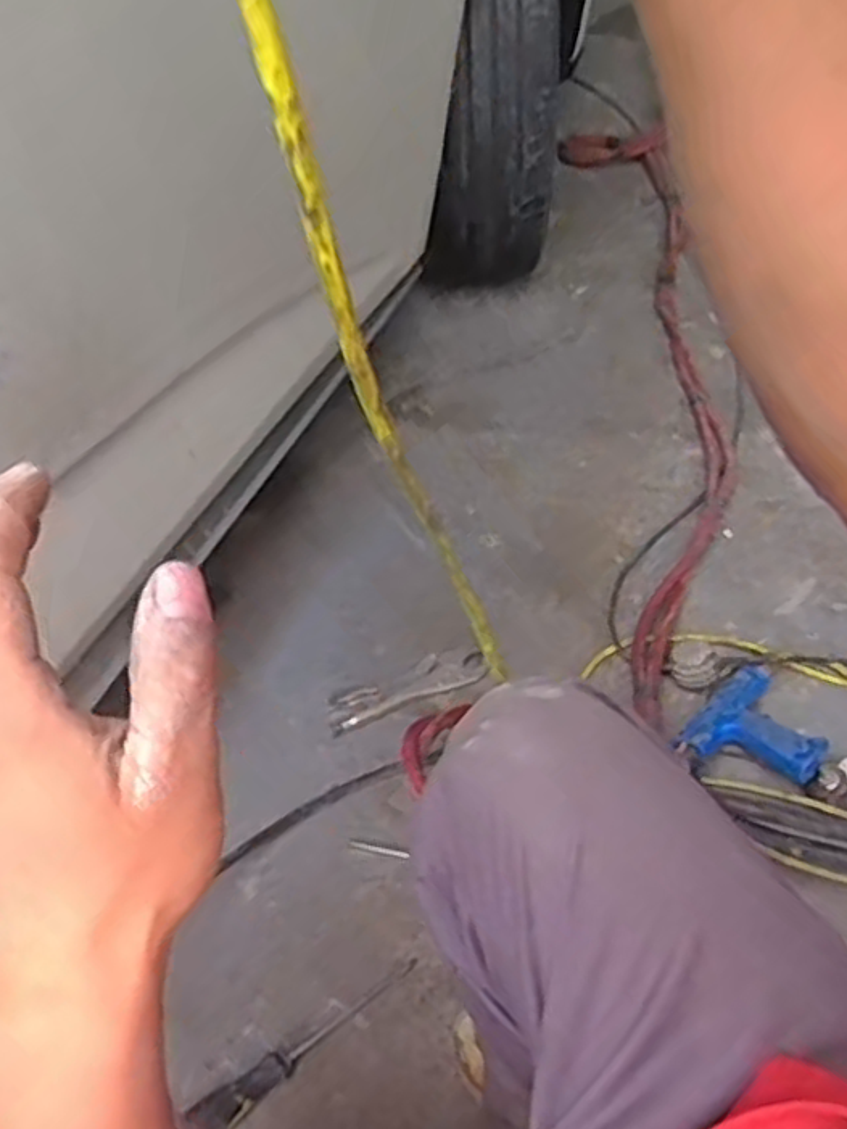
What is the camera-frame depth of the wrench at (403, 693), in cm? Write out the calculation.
Edges: (327, 718), (484, 660)
True size parallel to the image plane ≈ 20.1 cm
Apparent size = √((484 - 327)² + (718 - 660)²) = 167 px
Focal length ≈ 970 px
Distance from the camera = focal length · true size / apparent size = 970 · 20.1 / 167 = 116.7 cm
